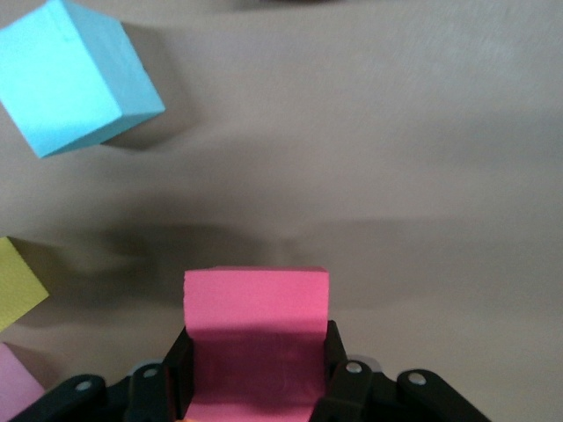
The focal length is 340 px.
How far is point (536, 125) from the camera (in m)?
0.221
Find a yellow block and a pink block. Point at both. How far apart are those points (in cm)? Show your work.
Yellow block: pixel (22, 290), depth ≈ 26.8 cm
Pink block: pixel (257, 320), depth ≈ 13.6 cm
Offset across the image ≈ 19.8 cm
Depth offset = 26.8 - 13.6 = 13.2 cm
Total distance = √(offset across the image² + depth offset²) = √(19.8² + 13.2²) = 23.8 cm
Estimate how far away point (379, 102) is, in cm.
22.3
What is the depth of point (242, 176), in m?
0.244
